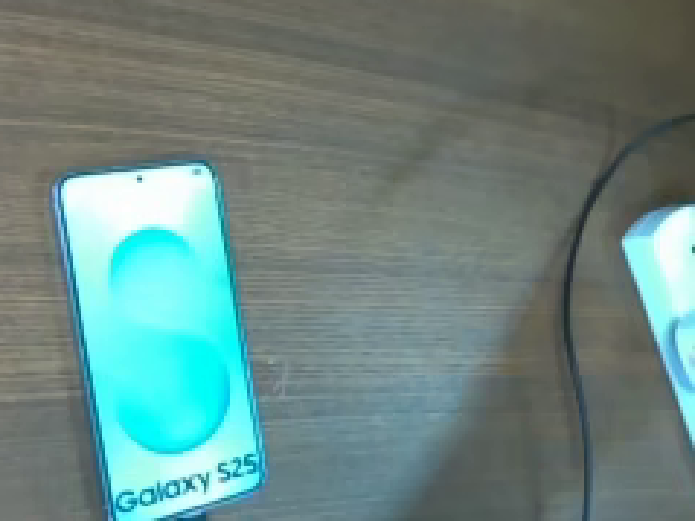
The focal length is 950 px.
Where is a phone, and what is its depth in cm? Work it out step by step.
Pixel: (143, 245)
Endpoints: (131, 165), (190, 513)
Size in pixels = sqrt((190 - 131)^2 + (513 - 165)^2) = 353 px
Physical size ≈ 14.4 cm
Depth = focal length * physical size / size in pixels = 950 * 14.4 / 353 = 38.8 cm
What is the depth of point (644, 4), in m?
0.60
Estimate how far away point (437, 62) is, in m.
0.49
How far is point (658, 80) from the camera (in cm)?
60.0
